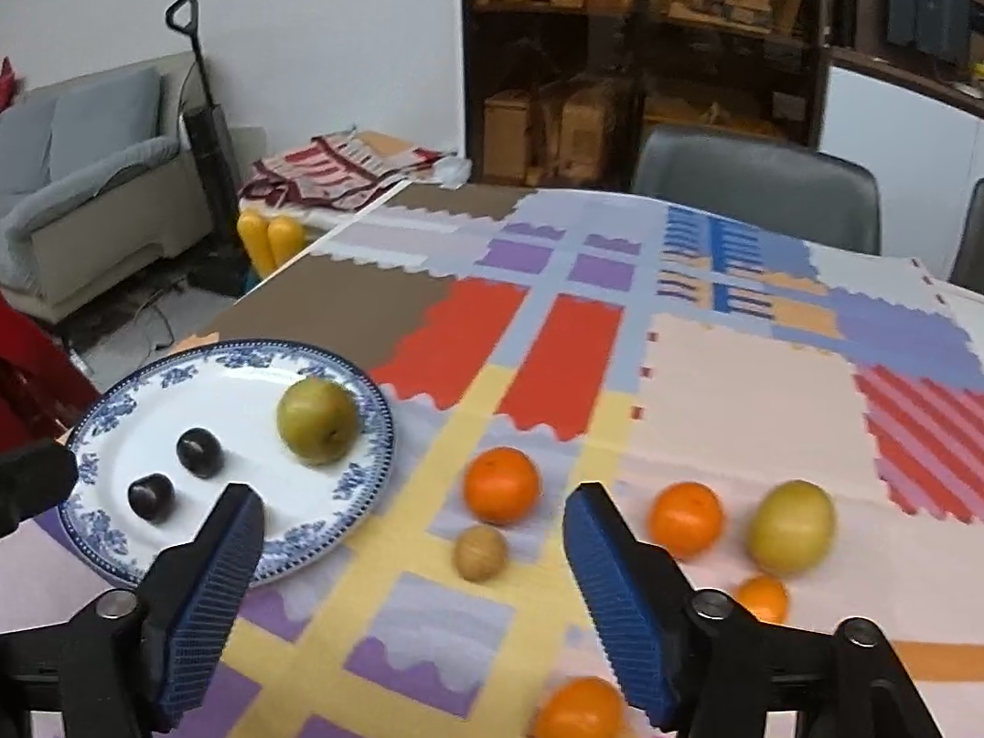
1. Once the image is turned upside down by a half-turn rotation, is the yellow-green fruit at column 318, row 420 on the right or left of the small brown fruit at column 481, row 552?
Right
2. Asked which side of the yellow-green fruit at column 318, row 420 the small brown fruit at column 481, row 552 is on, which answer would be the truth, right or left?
Right
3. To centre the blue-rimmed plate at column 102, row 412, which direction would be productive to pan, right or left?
Left
